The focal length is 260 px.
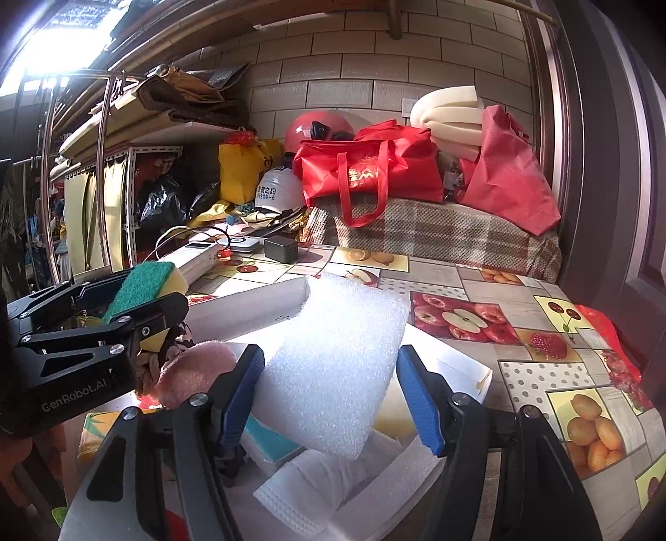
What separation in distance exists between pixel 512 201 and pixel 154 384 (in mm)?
733

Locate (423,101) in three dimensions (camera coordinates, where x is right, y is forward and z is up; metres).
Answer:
(0.273, 0.578, 0.531)

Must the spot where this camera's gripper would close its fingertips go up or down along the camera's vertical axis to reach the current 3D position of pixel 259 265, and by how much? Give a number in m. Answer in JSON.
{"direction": "up", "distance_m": 0.069}

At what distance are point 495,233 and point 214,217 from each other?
89.0 centimetres

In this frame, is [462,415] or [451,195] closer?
[462,415]

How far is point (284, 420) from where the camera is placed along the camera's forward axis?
9.7 cm

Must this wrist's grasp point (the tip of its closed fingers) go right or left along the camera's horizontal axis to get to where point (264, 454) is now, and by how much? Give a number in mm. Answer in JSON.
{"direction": "left", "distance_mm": 36}

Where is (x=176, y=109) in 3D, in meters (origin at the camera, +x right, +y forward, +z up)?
(-0.465, 0.541, 0.524)

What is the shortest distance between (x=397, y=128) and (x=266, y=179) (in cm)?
46.4

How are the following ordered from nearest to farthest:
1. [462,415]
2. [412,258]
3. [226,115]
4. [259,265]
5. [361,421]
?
[462,415]
[361,421]
[259,265]
[412,258]
[226,115]

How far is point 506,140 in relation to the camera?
1.543 ft

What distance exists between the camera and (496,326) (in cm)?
30.7

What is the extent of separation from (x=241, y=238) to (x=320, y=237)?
0.243m

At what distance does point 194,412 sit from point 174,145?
4.052 ft

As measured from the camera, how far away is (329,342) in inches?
4.56

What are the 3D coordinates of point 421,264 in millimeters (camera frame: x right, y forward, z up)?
(190, 510, 38)

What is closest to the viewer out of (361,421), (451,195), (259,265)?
(361,421)

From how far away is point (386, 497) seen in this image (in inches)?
3.35

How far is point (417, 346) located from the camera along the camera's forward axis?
0.715 ft

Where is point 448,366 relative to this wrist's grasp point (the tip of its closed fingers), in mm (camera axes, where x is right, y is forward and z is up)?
(101, 67, -36)

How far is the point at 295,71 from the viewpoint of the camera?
2.711 ft

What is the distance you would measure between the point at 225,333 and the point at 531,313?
470mm

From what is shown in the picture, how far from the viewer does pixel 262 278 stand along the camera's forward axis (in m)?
0.423

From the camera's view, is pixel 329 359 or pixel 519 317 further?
pixel 519 317

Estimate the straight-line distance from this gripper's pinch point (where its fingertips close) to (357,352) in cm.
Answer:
2.1

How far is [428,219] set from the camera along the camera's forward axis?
0.614 m

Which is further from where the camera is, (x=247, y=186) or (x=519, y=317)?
(x=247, y=186)
